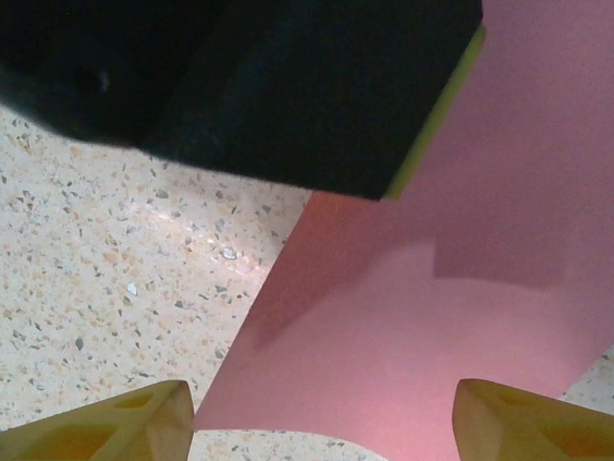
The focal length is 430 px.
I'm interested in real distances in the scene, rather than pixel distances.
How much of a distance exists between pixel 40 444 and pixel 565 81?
0.466 ft

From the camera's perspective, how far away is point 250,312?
14.8cm

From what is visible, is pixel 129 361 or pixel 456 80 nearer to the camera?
pixel 456 80

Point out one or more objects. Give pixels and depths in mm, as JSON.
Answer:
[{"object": "sheet", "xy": [424, 326], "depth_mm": 137}]

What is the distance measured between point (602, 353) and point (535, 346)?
2.0 cm

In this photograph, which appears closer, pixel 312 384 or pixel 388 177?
pixel 388 177

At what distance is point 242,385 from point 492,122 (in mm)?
121

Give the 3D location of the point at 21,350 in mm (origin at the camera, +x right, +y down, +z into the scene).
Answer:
(-117, 49, 174)

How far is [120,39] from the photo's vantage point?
4.0 cm

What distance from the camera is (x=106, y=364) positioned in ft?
0.547

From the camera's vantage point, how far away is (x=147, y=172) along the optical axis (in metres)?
0.145

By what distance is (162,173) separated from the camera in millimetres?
144

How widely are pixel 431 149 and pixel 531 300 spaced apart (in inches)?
2.19

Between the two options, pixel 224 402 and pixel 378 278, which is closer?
pixel 378 278

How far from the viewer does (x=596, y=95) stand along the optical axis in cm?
11.2

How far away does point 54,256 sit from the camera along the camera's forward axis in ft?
0.526

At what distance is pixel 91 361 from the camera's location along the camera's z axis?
0.168 metres

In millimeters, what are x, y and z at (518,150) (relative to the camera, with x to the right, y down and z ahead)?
(60, -23, 120)
